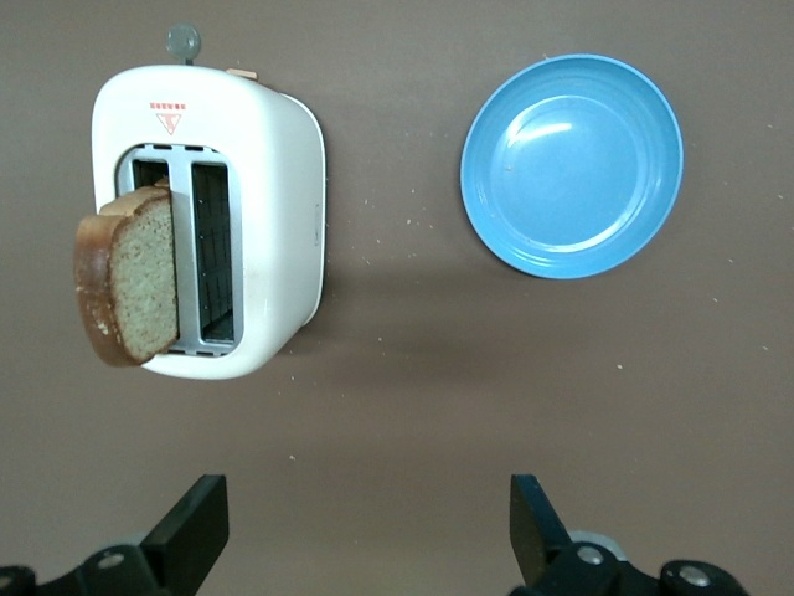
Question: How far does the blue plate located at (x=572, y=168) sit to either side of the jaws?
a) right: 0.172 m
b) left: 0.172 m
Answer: a)

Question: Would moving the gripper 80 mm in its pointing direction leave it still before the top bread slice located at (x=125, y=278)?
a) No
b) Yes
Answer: b)

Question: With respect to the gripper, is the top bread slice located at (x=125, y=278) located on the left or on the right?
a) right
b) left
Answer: b)

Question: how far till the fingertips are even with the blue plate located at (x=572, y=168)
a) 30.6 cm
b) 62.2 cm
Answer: a)

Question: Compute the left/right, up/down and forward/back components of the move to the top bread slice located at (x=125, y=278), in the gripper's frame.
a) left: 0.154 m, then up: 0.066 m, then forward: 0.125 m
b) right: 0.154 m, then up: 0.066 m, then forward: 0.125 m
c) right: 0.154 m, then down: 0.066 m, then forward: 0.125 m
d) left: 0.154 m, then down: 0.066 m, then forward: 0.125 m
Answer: a)

